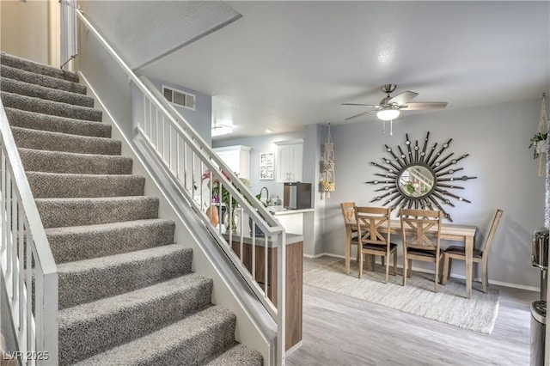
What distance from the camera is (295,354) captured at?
2283 millimetres

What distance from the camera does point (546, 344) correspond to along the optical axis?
1322mm

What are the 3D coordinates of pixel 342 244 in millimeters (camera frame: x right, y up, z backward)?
(1234, -1124, -5316)

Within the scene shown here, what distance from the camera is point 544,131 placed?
3.58 m

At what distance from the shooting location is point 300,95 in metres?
3.73

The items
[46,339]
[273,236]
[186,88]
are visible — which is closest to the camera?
[46,339]

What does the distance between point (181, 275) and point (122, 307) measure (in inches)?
22.0

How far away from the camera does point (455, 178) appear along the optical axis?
431 centimetres

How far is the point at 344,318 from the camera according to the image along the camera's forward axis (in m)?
2.89

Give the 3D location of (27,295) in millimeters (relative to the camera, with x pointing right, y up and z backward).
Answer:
(-935, -423, -1096)

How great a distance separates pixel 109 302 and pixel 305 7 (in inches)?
85.2

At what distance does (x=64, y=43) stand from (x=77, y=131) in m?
1.93

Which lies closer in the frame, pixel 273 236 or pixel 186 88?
pixel 273 236

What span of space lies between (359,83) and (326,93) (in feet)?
1.55

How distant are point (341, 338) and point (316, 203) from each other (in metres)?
3.01

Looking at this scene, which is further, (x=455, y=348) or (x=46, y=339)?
(x=455, y=348)

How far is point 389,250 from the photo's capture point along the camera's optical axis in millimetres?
3979

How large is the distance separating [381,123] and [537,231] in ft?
12.3

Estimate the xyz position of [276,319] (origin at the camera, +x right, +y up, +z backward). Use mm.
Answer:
(8, -874, -1864)

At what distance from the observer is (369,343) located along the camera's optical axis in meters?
2.44

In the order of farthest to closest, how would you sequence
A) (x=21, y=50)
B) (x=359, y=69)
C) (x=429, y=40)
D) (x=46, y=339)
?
1. (x=21, y=50)
2. (x=359, y=69)
3. (x=429, y=40)
4. (x=46, y=339)

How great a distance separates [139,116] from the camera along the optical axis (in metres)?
2.90

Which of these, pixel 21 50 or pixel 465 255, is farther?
pixel 21 50
